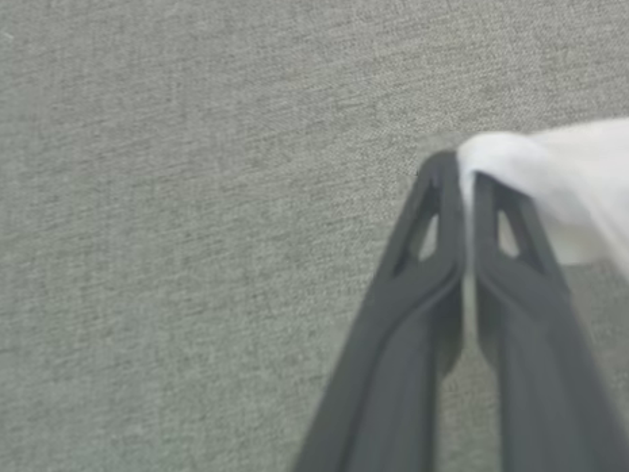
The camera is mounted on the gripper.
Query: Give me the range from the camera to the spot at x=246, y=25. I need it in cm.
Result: 21.1
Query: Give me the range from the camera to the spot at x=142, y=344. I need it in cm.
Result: 18.2
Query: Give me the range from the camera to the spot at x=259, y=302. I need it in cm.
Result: 17.6
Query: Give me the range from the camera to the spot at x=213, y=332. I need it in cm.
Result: 17.7
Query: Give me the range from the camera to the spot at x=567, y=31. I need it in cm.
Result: 17.2
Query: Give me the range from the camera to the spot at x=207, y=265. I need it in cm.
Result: 18.4
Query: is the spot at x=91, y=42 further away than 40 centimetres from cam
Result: no
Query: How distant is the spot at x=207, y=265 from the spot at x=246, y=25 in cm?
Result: 7.7
